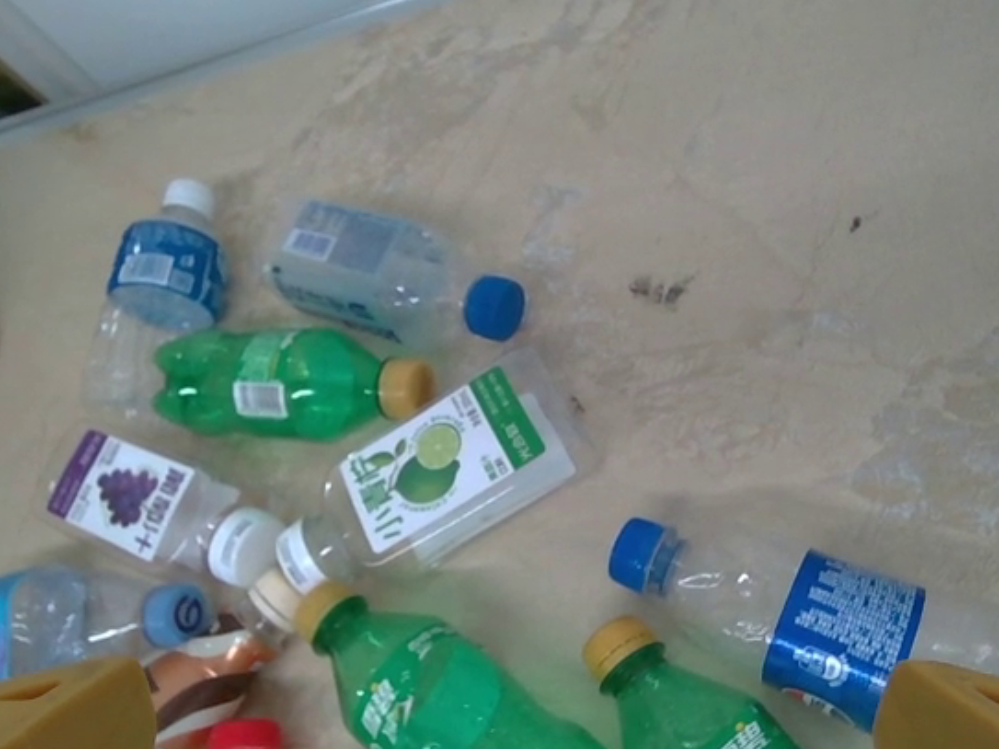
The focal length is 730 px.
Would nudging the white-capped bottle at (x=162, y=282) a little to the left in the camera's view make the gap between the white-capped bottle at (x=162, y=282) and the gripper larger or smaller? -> larger
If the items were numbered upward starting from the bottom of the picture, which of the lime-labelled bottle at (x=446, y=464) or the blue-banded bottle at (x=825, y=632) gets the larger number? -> the lime-labelled bottle
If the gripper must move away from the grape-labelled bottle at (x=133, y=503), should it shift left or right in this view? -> right
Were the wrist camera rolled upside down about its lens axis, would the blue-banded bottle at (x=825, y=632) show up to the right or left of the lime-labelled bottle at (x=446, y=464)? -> left
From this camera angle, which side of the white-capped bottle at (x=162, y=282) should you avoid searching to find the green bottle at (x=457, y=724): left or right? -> left
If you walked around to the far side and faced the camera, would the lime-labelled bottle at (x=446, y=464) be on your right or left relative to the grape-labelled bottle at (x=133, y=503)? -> left
